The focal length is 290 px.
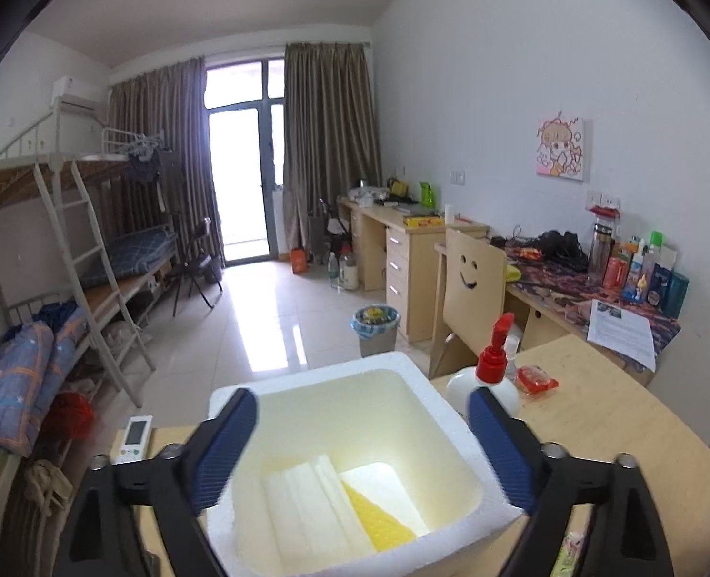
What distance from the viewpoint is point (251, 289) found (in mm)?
2767

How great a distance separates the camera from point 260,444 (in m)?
0.22

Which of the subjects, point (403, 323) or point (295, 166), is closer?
point (403, 323)

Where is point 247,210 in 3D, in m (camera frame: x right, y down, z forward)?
(-1.314, -0.968, 3.340)

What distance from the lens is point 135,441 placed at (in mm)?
290

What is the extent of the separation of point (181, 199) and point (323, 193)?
167.6 centimetres

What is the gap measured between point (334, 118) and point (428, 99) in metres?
1.37

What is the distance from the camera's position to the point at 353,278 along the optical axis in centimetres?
264.2

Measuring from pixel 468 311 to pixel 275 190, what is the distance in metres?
2.97

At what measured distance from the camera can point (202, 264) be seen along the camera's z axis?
2.40 meters

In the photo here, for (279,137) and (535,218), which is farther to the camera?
(279,137)

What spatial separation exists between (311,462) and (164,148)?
3.49m

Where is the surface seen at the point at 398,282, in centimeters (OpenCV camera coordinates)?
(26.7, -3.9, 179.9)

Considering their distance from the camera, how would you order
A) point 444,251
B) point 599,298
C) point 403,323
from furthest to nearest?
point 403,323, point 444,251, point 599,298

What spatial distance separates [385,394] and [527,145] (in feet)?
5.05

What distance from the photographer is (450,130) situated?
1.84m

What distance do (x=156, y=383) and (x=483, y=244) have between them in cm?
189.3

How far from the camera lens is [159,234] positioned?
2709 mm

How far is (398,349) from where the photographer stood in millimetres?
1783

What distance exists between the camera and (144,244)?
246.1cm

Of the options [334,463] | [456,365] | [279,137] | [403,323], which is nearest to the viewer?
[334,463]

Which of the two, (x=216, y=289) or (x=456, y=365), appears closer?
(x=456, y=365)

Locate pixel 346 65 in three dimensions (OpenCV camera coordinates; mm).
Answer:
(-115, -2695, 2782)
